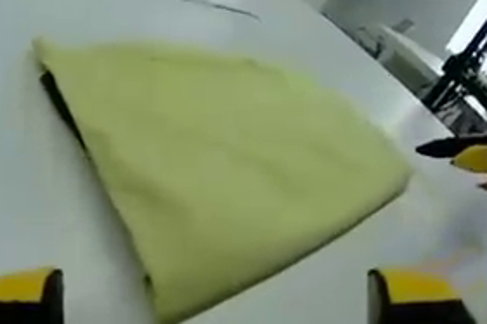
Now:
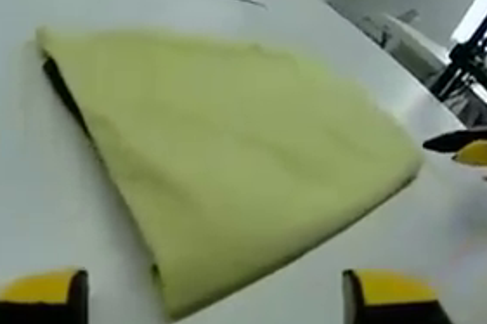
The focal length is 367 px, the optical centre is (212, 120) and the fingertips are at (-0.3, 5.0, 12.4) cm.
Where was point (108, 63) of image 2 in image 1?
[104, 76]
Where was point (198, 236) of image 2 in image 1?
[189, 248]
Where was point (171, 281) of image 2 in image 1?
[163, 291]
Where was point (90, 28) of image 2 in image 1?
[87, 40]
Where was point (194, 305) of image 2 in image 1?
[184, 314]
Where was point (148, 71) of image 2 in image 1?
[143, 85]
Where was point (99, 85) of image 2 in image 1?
[95, 98]
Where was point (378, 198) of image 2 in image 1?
[366, 211]
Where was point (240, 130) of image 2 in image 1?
[231, 144]
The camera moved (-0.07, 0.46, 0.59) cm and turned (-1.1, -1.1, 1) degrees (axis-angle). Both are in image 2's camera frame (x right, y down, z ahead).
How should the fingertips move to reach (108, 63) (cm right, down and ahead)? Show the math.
Same point in image 1: (104, 76)
Lens distortion: small
With the camera's turn undone = (104, 76) rotated by (1.1, 1.1, -1) degrees = (111, 71)
Disparity in y = 71 − 63 = 8 px, too small to triangulate
Depth ≈ 24.9 cm
Right of the camera ≈ -7.3 cm
Down from the camera ≈ -4.0 cm
From the fingertips = (right, down, depth) − fingertips = (-7.3, -4.0, 24.9) − (-0.3, 5.0, 12.4) = (-7.0, -9.0, 12.5) cm
Between the fingers? no
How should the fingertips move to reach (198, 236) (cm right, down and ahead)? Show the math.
Same point in image 1: (189, 248)
Lens distortion: small
With the camera's turn undone = (189, 248) rotated by (1.1, 1.1, -1) degrees = (198, 240)
Disparity in y = 240 − 236 = 4 px, too small to triangulate
Depth ≈ 17.2 cm
Right of the camera ≈ -0.7 cm
Down from the camera ≈ 5.7 cm
From the fingertips = (right, down, depth) − fingertips = (-0.7, 5.7, 17.2) − (-0.3, 5.0, 12.4) = (-0.4, 0.7, 4.8) cm
Between the fingers? no
